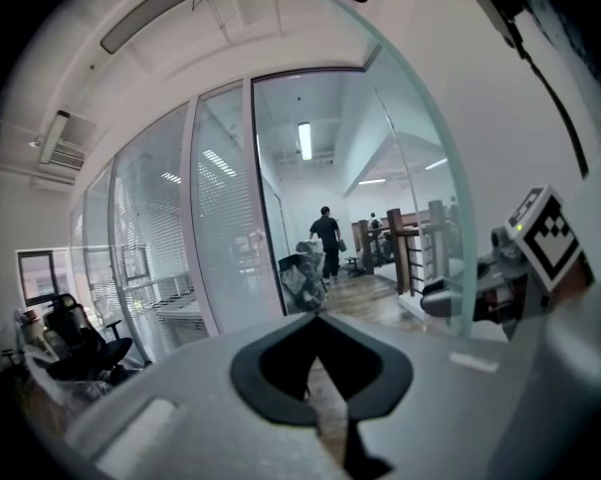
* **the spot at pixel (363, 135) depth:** 1.971 metres
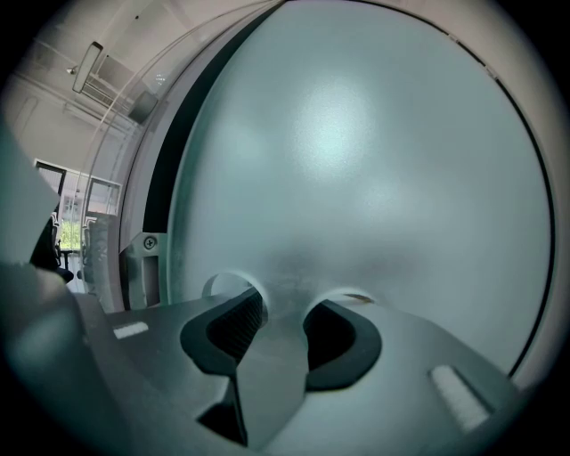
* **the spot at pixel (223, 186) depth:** 0.120 metres
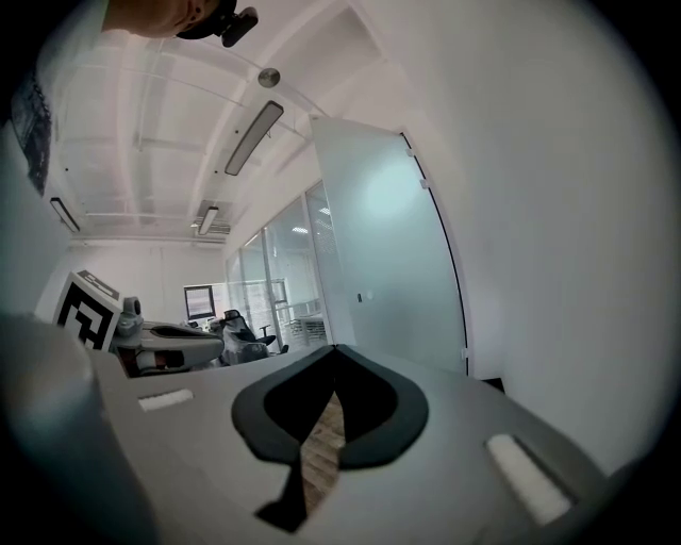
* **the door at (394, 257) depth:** 0.861 metres
